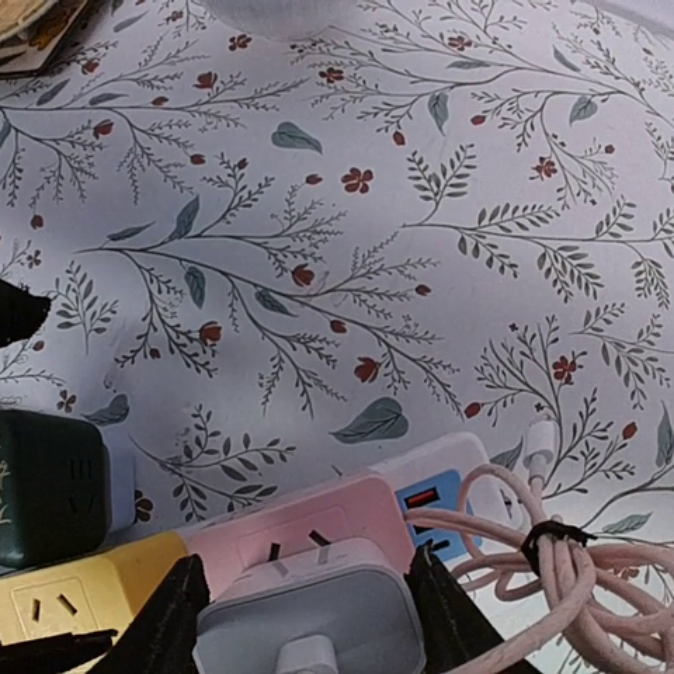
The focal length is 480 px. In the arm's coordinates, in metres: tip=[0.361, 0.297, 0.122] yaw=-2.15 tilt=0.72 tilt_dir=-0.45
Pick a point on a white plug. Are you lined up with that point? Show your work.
White plug: pixel (308, 611)
Going straight down, the gripper lands at: (309, 578)
Gap right in the picture ≈ 0.001 m
Gap up in the picture ≈ -0.003 m
Picture right, in the arm's axes = (cos(yaw), sin(yaw)) = (cos(-2.15), sin(-2.15)) = (-0.547, -0.837)
Picture up, in the arm's axes = (-sin(yaw), cos(yaw)) = (0.837, -0.547)
Move = gap right * picture right + gap up * picture up = 0.001 * (-0.547, -0.837) + (-0.003) * (0.837, -0.547) = (-0.003, 0.001) m
Target = tip + move = (0.361, 0.297) + (-0.003, 0.001) = (0.358, 0.298) m
Distance to move = sqrt((-0.003)^2 + 0.001^2) = 0.003 m
Lined up (within 0.02 m)? 0.003 < 0.02, so yes
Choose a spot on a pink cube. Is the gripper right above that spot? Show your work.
Pink cube: pixel (315, 513)
Going straight down, the gripper lands at: (309, 578)
Gap right in the picture ≈ -0.001 m
Gap up in the picture ≈ 0.012 m
Picture right, in the arm's axes = (cos(yaw), sin(yaw)) = (cos(-2.15), sin(-2.15)) = (-0.547, -0.837)
Picture up, in the arm's axes = (-sin(yaw), cos(yaw)) = (0.837, -0.547)
Move = gap right * picture right + gap up * picture up = -0.001 * (-0.547, -0.837) + 0.012 * (0.837, -0.547) = (0.011, -0.006) m
Target = tip + move = (0.361, 0.297) + (0.011, -0.006) = (0.372, 0.291) m
Distance to move = sqrt(0.011^2 + (-0.006)^2) = 0.013 m
Lined up (within 0.02 m)? 0.013 < 0.02, so yes
